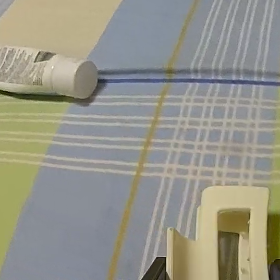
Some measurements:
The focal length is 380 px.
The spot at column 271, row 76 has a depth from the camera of 24.3 centimetres.
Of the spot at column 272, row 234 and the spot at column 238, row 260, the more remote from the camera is the spot at column 272, row 234.
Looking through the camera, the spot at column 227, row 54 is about 26.6 centimetres away.
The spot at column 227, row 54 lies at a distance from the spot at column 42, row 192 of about 15.4 centimetres.
